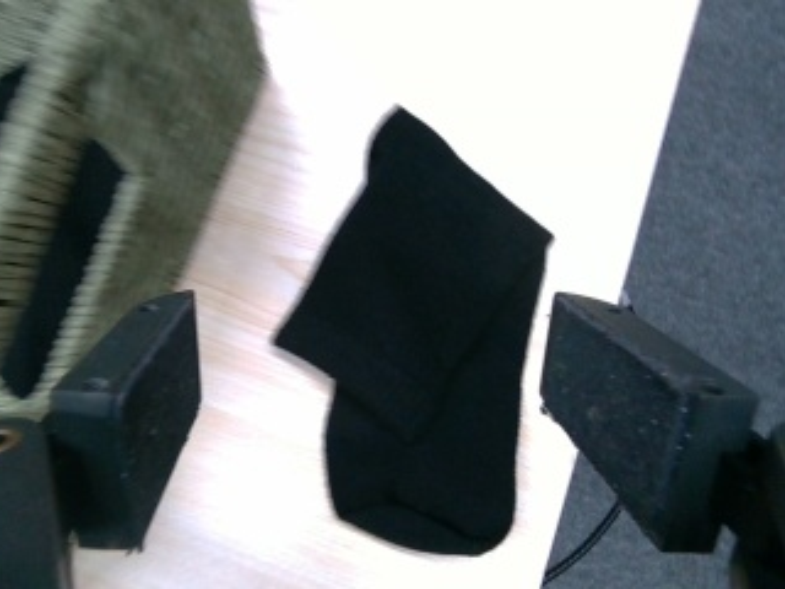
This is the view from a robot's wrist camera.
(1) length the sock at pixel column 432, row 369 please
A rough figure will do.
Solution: Maybe 7 in.
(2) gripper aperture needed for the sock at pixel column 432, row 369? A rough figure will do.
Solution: Maybe 4 in.
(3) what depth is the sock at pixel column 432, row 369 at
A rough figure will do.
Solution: Approximately 9 in.
